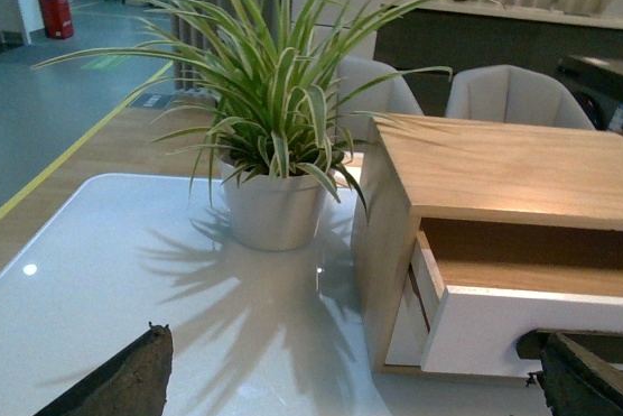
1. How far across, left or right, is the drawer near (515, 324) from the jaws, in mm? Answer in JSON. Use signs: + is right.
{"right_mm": 133}
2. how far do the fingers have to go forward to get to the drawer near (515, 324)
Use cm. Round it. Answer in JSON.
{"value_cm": 17}
